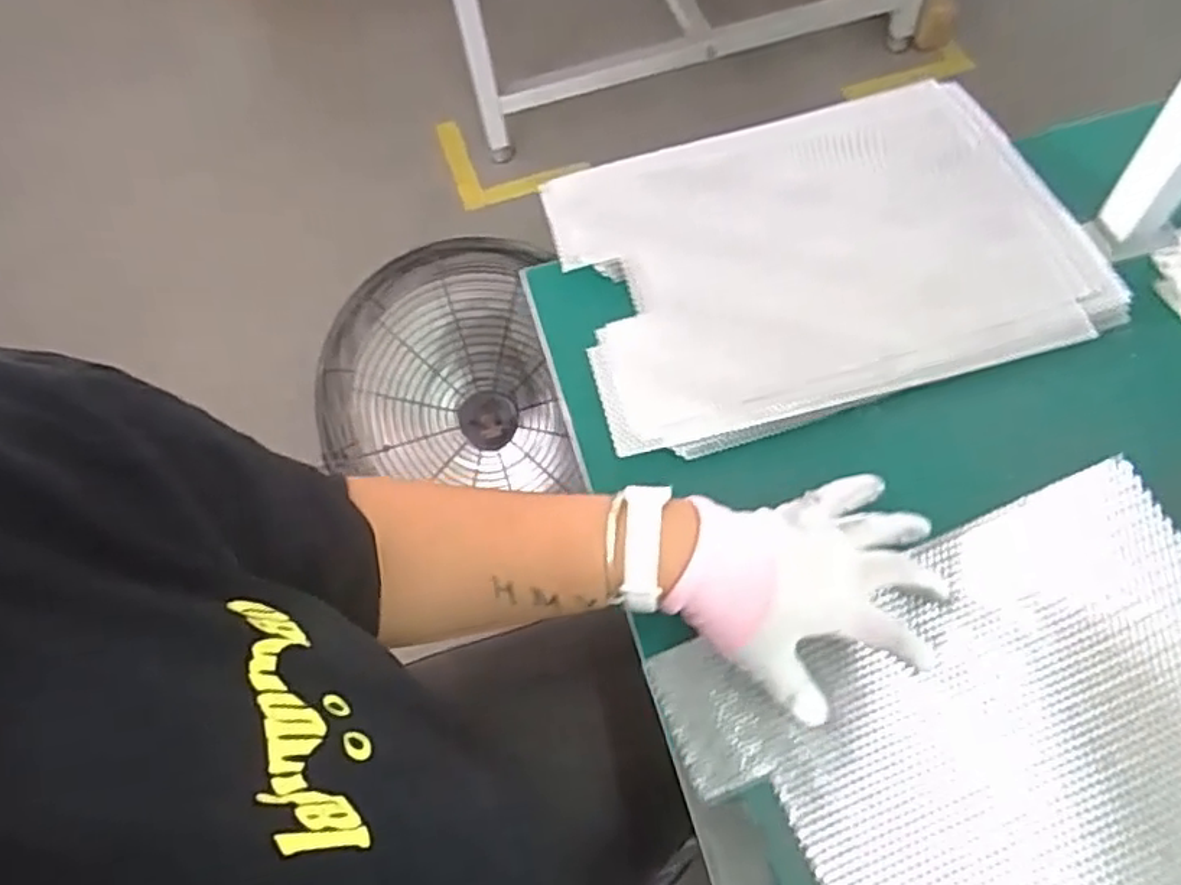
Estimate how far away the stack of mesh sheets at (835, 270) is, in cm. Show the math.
Opposite edges: (601, 408), (1108, 259)
Actual span ≈ 39.0 cm
Apparent span = √((1108 - 601)² + (408 - 259)²) = 528 px
Focal length ≈ 800 px
Distance from the camera = focal length · actual span / apparent span = 800 · 39.0 / 528 = 59.1 cm
